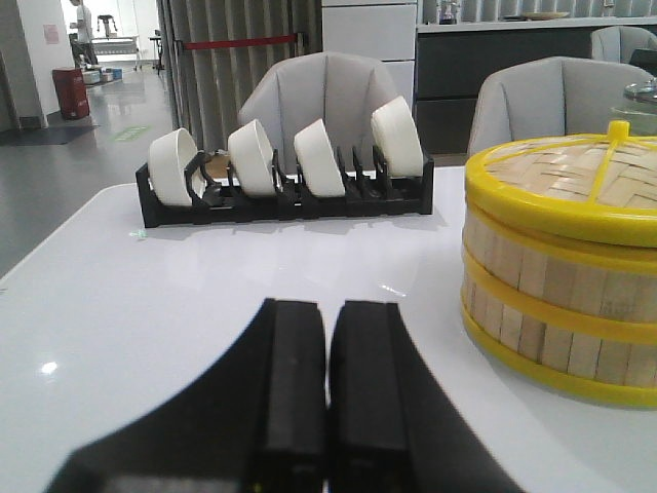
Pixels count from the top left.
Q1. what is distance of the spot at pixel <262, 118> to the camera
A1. 59 inches.

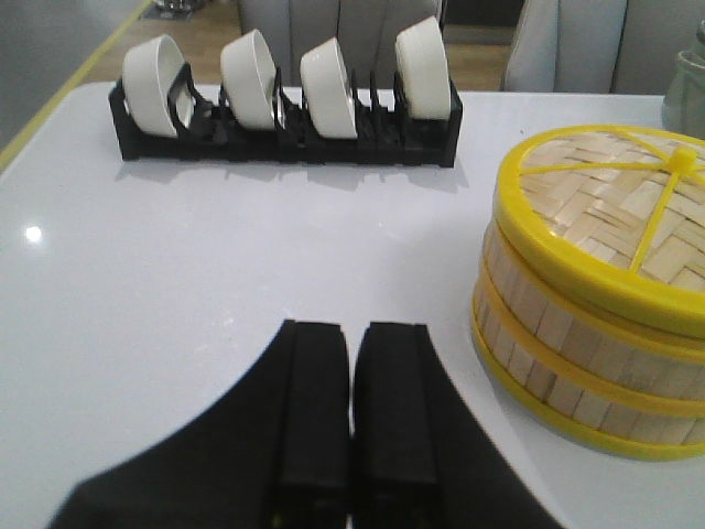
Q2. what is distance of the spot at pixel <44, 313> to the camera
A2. 18 inches.

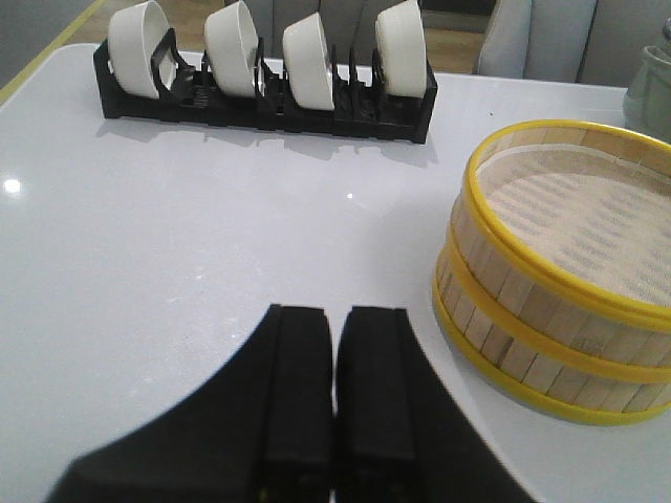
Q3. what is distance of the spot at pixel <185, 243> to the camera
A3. 19 inches.

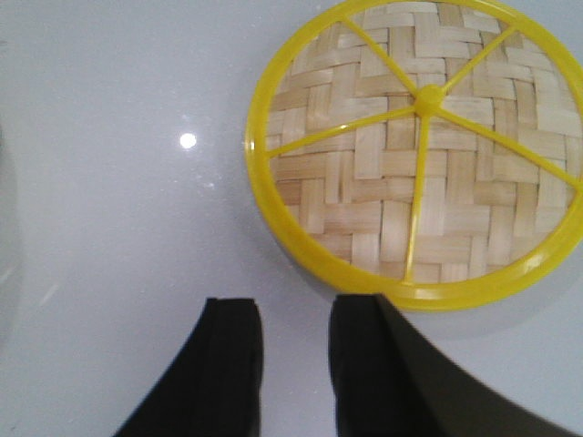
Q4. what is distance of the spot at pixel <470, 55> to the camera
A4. 11 inches.

